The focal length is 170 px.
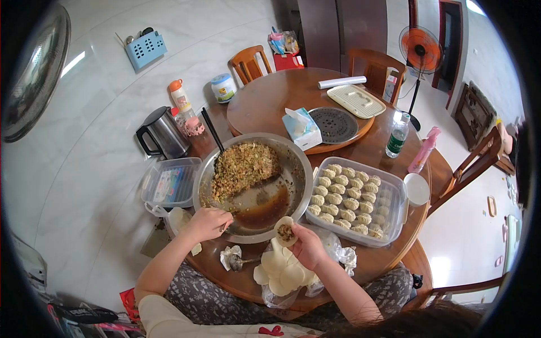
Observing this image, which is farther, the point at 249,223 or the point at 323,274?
the point at 249,223

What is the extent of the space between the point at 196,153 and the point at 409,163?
1065mm

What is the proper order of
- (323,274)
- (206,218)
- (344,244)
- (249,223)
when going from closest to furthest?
(323,274) → (206,218) → (344,244) → (249,223)

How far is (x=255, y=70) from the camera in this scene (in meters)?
1.355

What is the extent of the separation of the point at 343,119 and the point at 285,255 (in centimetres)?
54.9

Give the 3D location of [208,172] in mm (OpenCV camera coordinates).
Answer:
(-194, 28, 555)

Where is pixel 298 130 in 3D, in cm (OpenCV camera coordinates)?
(9.8, -10.4, 52.6)

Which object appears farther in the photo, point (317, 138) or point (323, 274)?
point (317, 138)

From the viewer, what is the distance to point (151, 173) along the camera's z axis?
669 millimetres

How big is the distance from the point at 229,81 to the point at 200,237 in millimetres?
876

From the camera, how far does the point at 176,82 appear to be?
2.491ft

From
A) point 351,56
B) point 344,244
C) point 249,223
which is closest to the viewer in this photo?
point 344,244

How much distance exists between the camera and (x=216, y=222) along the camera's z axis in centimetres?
35.1

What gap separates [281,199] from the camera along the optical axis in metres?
0.535

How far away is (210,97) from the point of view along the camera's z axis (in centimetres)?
107.2

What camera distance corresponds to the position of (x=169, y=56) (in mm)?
696

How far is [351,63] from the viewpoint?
3.302 ft

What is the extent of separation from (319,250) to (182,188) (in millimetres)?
538

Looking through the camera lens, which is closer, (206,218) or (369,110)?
(206,218)

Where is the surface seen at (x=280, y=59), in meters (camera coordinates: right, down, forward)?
(0.165, -1.188, 1.723)

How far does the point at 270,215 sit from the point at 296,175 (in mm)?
149

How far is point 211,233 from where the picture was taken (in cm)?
34.2

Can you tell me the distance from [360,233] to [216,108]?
1.137 metres
